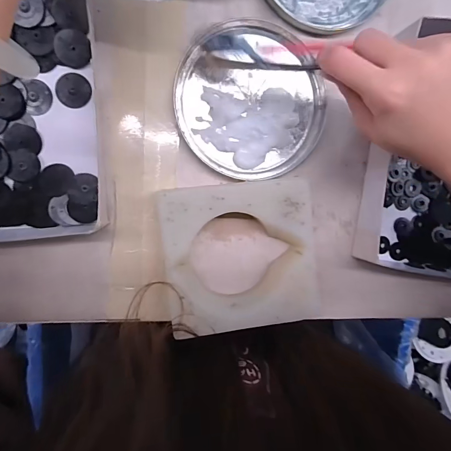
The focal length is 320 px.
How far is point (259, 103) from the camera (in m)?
0.263
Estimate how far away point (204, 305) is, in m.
0.263
